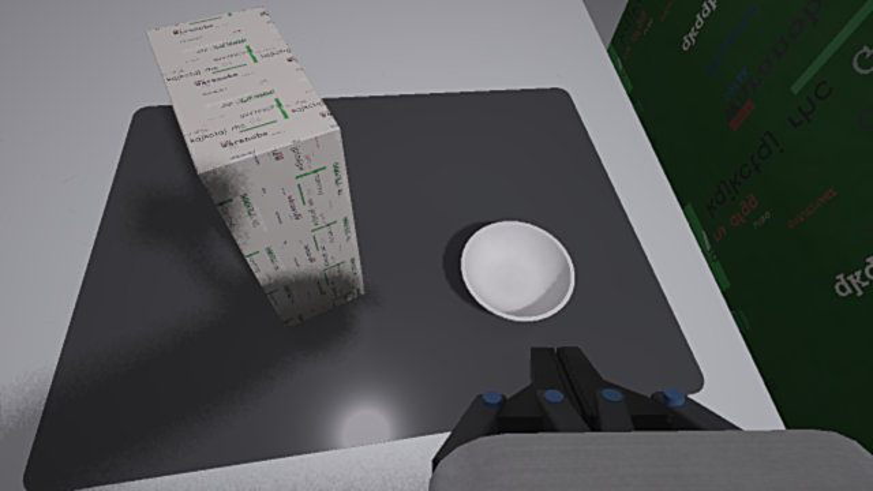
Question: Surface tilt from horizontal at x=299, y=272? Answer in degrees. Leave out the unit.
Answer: 90

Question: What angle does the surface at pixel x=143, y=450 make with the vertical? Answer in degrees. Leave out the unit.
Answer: 90

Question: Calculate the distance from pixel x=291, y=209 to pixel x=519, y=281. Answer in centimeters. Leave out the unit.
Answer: 22.0

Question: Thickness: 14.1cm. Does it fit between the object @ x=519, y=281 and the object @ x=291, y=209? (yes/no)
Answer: no

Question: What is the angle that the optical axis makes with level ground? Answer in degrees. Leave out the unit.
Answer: 57

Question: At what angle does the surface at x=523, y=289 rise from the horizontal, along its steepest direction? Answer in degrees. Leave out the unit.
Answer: 0

